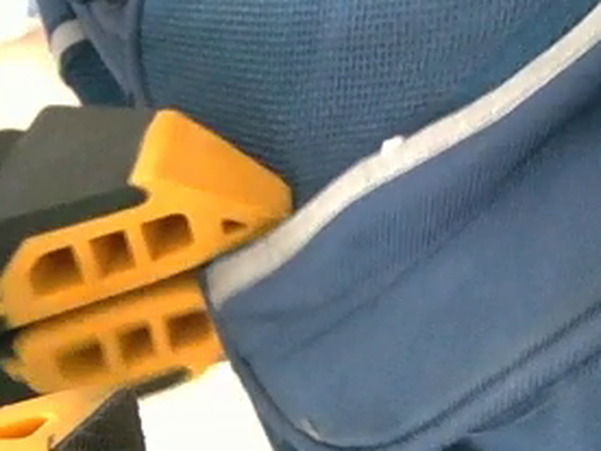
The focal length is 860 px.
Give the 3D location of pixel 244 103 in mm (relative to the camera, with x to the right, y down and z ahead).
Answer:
(-13, -30, 209)

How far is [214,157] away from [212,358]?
0.048 m

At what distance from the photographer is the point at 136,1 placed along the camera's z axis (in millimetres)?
233

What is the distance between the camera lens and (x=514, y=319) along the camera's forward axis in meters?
0.155

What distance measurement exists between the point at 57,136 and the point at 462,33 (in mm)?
101

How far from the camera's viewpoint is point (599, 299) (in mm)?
144

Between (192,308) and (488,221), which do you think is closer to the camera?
(488,221)

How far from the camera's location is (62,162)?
19.7cm

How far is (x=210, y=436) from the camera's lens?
1.189 ft

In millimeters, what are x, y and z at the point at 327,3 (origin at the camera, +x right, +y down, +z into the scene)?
(6, -47, 180)

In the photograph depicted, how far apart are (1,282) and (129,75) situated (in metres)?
0.082

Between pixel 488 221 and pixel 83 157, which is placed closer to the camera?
pixel 488 221

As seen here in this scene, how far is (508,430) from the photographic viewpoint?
0.546 ft

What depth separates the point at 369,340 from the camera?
0.578 ft

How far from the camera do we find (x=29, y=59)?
0.472 metres

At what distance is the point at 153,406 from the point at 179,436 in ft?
0.072

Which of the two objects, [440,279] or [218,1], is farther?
[218,1]

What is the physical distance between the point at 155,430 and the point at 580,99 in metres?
0.298

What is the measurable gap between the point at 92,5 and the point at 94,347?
110 mm

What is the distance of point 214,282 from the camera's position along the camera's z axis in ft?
0.646

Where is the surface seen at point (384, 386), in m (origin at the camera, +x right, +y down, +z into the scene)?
(0.017, 0.031, 0.173)
